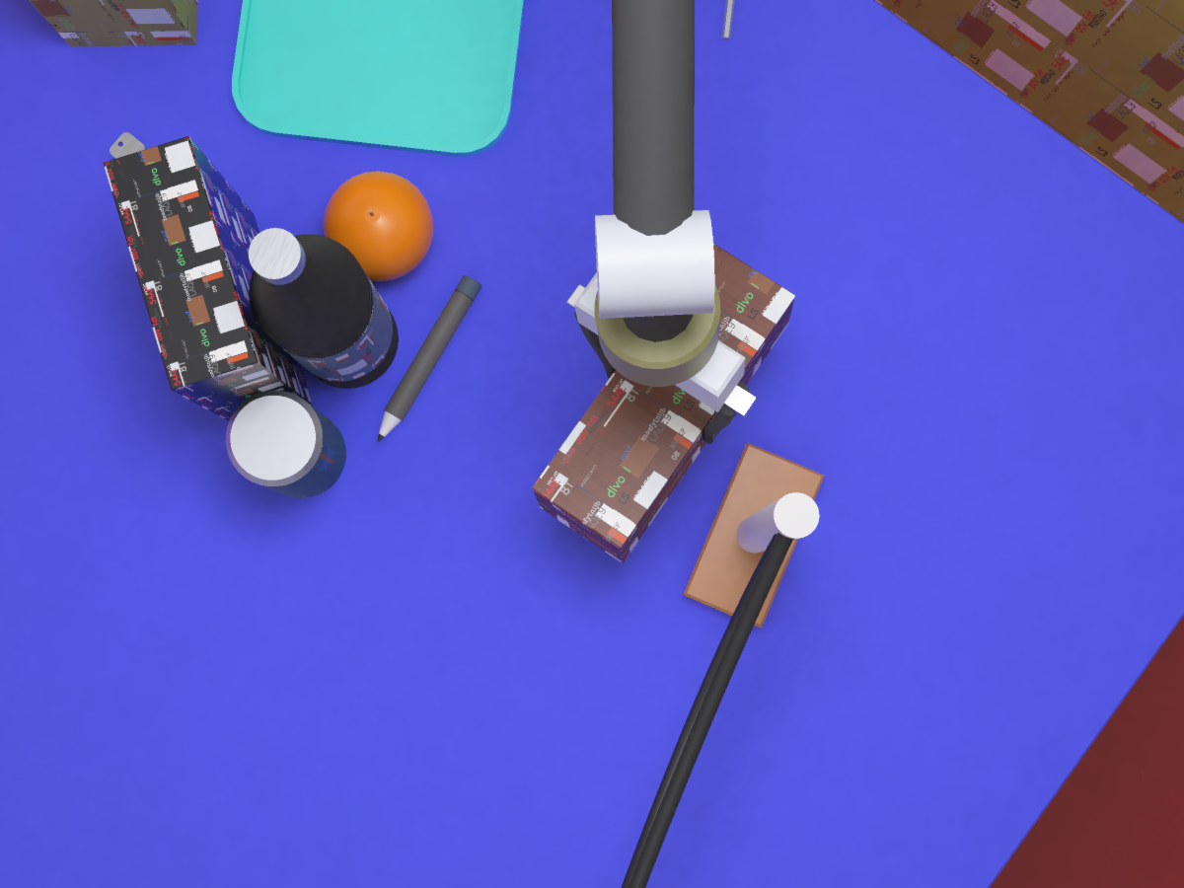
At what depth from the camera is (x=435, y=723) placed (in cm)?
123.0

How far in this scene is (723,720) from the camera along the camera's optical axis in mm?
1231

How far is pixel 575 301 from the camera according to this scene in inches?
40.51

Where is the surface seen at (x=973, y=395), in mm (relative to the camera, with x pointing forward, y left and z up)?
(1256, -288, 37)

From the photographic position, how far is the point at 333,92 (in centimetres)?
127.5

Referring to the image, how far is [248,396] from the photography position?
114.2cm

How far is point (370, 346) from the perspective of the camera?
1.153 metres

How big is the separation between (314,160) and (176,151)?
22.3 cm

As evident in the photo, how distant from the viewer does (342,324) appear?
106.1cm

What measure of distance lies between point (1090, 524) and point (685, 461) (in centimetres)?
33.9

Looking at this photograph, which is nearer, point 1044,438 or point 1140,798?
point 1044,438

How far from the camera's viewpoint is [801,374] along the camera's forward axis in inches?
49.51

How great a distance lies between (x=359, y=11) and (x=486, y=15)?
3.86 inches

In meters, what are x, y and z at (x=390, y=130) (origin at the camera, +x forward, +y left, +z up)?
(1.272, 0.154, 0.240)

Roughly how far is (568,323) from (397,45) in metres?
0.253

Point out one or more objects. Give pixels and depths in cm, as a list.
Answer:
- marker (429,354): 124.1 cm
- box (198,276): 104.9 cm

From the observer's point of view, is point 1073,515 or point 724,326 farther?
point 1073,515

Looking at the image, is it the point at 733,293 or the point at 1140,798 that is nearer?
the point at 733,293
